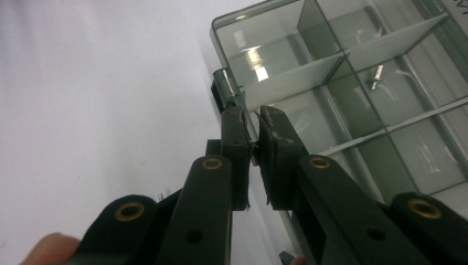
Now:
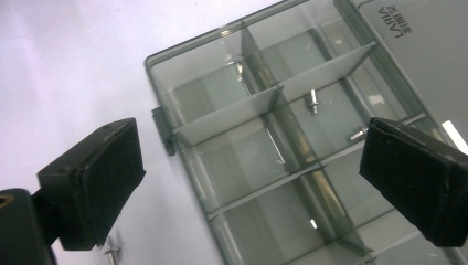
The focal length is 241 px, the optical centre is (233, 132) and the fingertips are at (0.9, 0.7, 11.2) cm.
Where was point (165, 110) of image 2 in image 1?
[230, 71]
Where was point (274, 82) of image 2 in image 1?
[340, 49]
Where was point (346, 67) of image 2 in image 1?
[405, 43]
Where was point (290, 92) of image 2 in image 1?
[354, 61]
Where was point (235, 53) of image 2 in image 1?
[291, 26]
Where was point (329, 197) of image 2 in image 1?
[392, 162]
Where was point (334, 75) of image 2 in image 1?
[392, 51]
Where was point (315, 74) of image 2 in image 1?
[378, 45]
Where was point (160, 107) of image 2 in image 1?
[225, 68]
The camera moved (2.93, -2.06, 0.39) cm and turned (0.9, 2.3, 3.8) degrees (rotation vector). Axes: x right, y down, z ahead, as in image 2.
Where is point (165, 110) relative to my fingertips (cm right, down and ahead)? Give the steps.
In image 1: (230, 71)
Lens distortion: small
Without the rotation = (230, 71) rotated by (-0.9, -2.3, -3.8) degrees = (216, 76)
Shift in x = 216 - 165 = 51 px
Pixels from centre = 216 - 233 = -17 px
Depth = (focal length * move right - pixels from centre * move ahead) / shift = (241 * 2.93 - (-17) * 0.39) / 51 = (706.13 - (-6.63)) / 51 = 712.76 / 51 = 14.0 cm
Right of the camera = (x - centre x) * depth / focal length = (165 - 233) * 14.0 / 241 = -4.0 cm
Down from the camera = (y - centre y) * depth / focal length = (110 - 132) * 14.0 / 241 = -1.3 cm
Offset = (right, down, depth) - fingertips = (-4.0, -1.3, 14.0) - (0.9, 0.7, 11.2) = (-4.9, -2.0, 2.8) cm
Is that point where the fingertips would close? no
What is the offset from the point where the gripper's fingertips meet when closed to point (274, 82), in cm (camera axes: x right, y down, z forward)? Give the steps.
In image 1: (340, 49)
Lens distortion: small
Without the rotation = (340, 49) rotated by (-0.9, -2.3, -3.8) degrees = (323, 48)
Shift in x = 323 - 274 = 49 px
Pixels from centre = 323 - 233 = 90 px
Depth = (focal length * move right - pixels from centre * move ahead) / shift = (241 * 2.93 - 90 * 0.39) / 49 = (706.13 - 35.1) / 49 = 671.03 / 49 = 13.7 cm
Right of the camera = (x - centre x) * depth / focal length = (274 - 233) * 13.7 / 241 = 2.3 cm
Down from the camera = (y - centre y) * depth / focal length = (82 - 132) * 13.7 / 241 = -2.8 cm
Offset = (right, down, depth) - fingertips = (2.3, -2.8, 13.7) - (0.9, 0.7, 11.2) = (1.4, -3.5, 2.5) cm
Is that point where the fingertips would close? no
